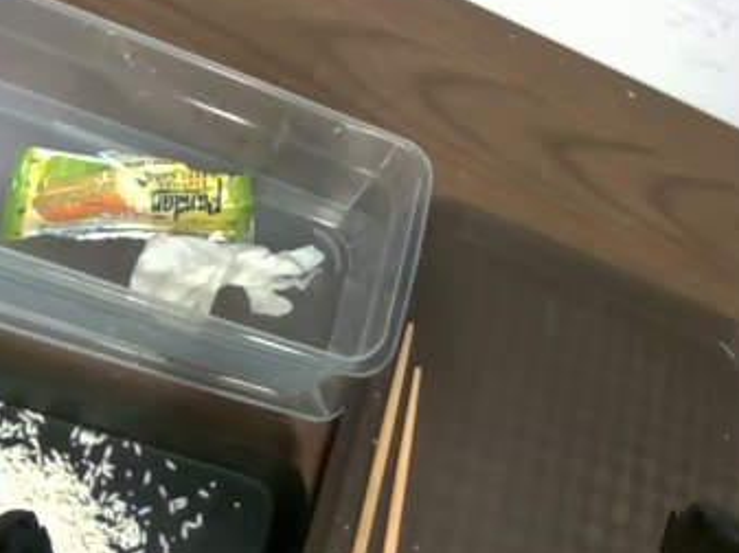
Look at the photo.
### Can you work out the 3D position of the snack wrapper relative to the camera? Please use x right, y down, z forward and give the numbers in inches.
[-5.3, -2.2, 16.1]

